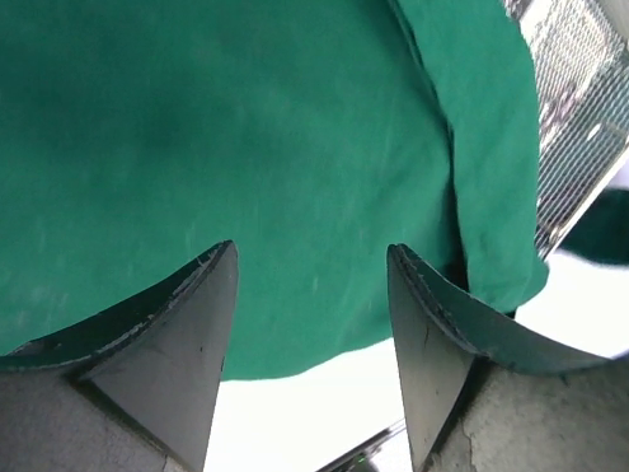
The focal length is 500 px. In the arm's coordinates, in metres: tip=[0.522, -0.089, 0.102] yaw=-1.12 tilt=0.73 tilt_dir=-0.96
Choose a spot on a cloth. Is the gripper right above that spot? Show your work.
Cloth: at (175, 68)
Spot straight below the gripper: (224, 167)
Gap right in the image ≈ -0.004 m
Gap up in the image ≈ 0.037 m
Image right, in the arm's axes = (cos(yaw), sin(yaw)) = (cos(-1.12), sin(-1.12)) = (0.436, -0.900)
Image up, in the arm's axes = (-sin(yaw), cos(yaw)) = (0.900, 0.436)
Move = gap right × image right + gap up × image up = -0.004 × (0.436, -0.900) + 0.037 × (0.900, 0.436) = (0.032, 0.020) m
Target = tip + move = (0.522, -0.089) + (0.032, 0.020) = (0.554, -0.069) m
Length of the move = √(0.032² + 0.020²) = 0.038 m
Lined up (within 0.02 m)? 0.038 ≥ 0.02, so no
